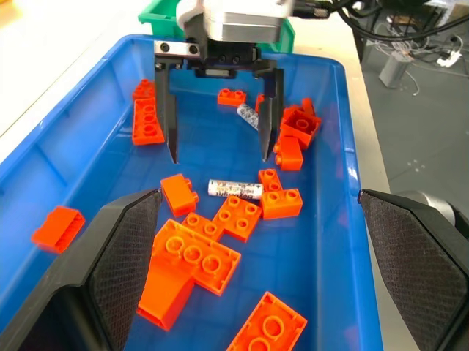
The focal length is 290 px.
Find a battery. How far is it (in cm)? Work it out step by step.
Pixel: (218, 188)
Endpoints: (208, 187), (263, 192)
Apparent size = sqrt((263 - 208)^2 + (192 - 187)^2) = 55 px
True size: about 4.5 cm
Distance = focal length * true size / apparent size = 290 * 4.5 / 55 = 23.7 cm
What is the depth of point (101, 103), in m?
0.271
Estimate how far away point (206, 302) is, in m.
0.188
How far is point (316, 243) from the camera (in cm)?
21.4
